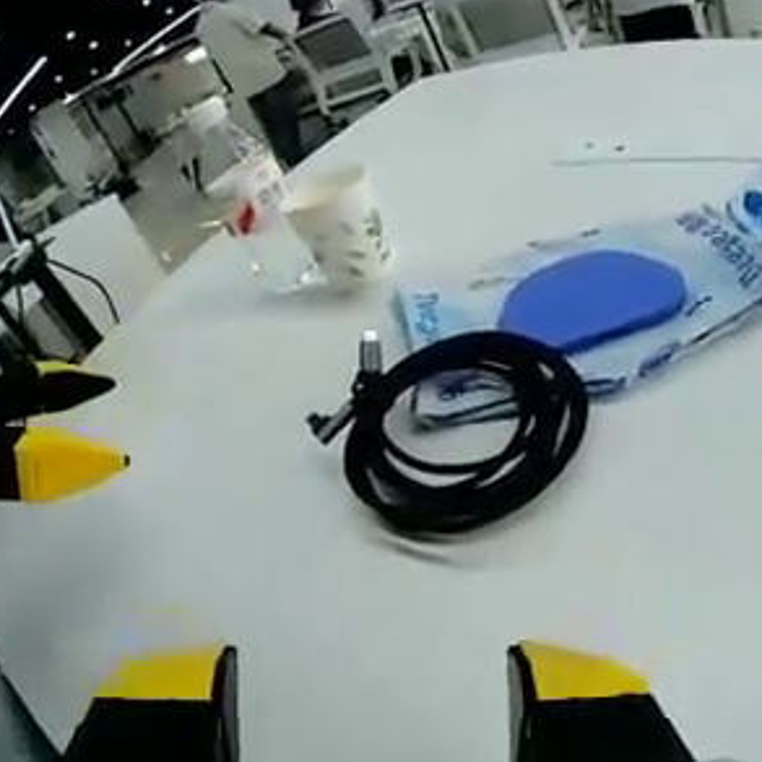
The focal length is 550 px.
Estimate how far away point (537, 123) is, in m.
0.545
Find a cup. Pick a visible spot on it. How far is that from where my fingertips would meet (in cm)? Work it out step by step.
Where the fingertips would meet: pixel (414, 642), depth ≈ 12.8 cm
Cup: pixel (334, 211), depth ≈ 35.5 cm
Ahead = object depth − fingertip depth = 35.5 − 12.8 = 22.7 cm
Right of the fingertips ≈ -3.5 cm
Down from the fingertips ≈ -19.5 cm
Distance = √(ahead² + right² + down²) = √(22.7² + (-3.5)² + (-19.5)²) = 30.1 cm
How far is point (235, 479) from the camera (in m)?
0.305
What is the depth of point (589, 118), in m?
0.502
